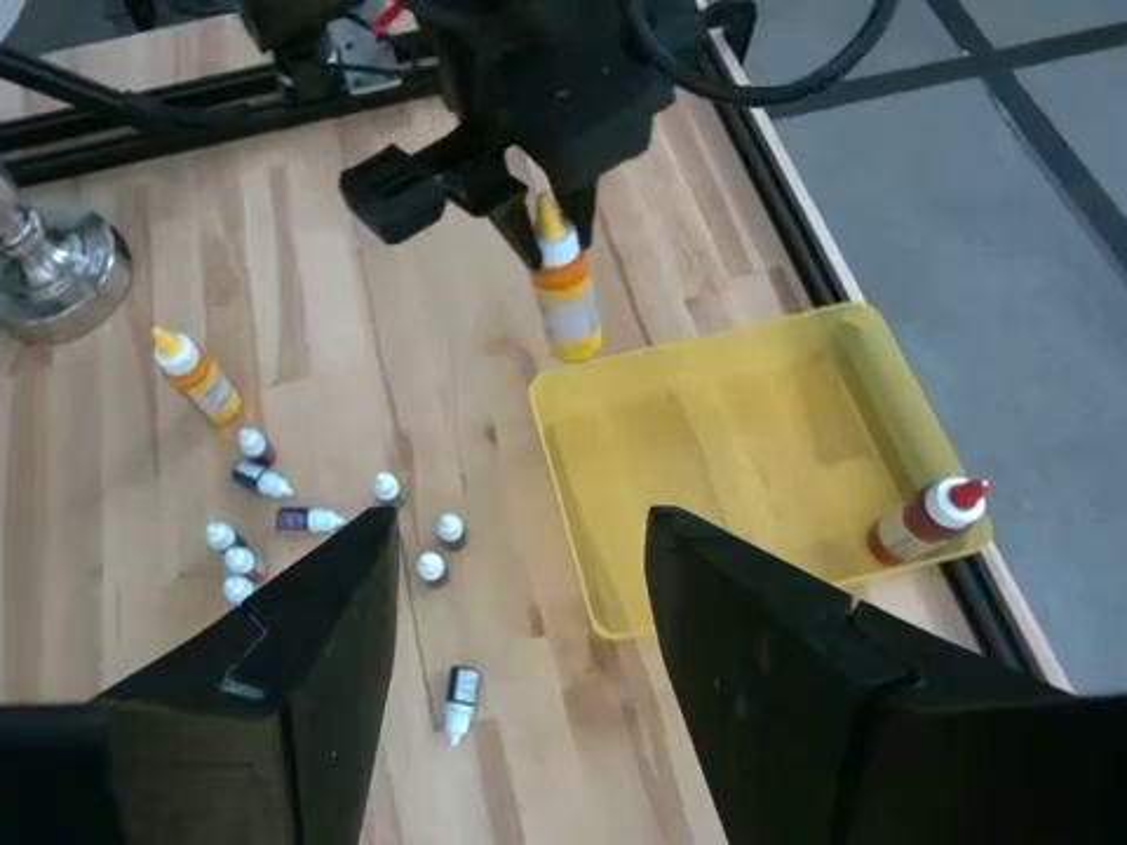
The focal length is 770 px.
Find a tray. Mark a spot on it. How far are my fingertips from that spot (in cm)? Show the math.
Where the fingertips would meet: pixel (537, 549), depth ≈ 10.9 cm
Tray: pixel (750, 470), depth ≈ 55.9 cm
Ahead = object depth − fingertip depth = 55.9 − 10.9 = 45.0 cm
Right of the fingertips ≈ 19.9 cm
Down from the fingertips ≈ 1.9 cm
Straight-line distance = √(ahead² + right² + down²) = √(45.0² + 19.9² + 1.9²) = 49.2 cm
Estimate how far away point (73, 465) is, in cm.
60.6
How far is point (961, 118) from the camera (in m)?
1.775
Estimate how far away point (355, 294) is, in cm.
65.5
